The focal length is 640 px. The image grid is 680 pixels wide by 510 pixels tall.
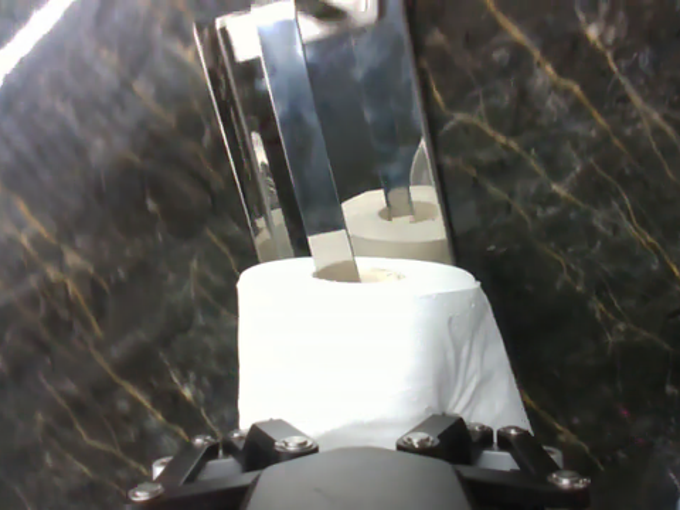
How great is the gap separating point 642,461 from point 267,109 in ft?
0.90

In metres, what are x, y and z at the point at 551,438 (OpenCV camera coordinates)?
(0.117, 0.101, 0.350)

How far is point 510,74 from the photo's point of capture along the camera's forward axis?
308 mm

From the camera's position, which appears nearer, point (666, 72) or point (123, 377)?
point (666, 72)

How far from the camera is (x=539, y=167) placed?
316 millimetres

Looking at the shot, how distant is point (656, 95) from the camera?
0.30 m

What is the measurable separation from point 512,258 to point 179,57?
20.1 cm

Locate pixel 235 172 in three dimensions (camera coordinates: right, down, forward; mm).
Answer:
(-55, -44, 343)

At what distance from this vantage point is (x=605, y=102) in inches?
11.96

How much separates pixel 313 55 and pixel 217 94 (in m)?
0.06

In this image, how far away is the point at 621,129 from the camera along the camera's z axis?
30.5cm

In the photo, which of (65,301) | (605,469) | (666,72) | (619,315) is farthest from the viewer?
(65,301)

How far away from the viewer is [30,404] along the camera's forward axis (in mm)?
400

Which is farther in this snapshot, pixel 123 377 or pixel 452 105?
pixel 123 377

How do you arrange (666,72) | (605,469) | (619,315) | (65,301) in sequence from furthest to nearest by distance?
(65,301), (605,469), (619,315), (666,72)

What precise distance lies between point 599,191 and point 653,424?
13.0 cm

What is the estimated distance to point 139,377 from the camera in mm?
384

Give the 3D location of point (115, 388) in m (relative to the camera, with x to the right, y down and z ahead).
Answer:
(-0.133, 0.079, 0.388)

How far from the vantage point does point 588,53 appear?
11.81 inches

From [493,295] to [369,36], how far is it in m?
0.15

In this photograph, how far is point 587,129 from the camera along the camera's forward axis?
0.31 m

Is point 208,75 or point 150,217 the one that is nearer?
point 208,75

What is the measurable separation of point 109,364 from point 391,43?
243 millimetres
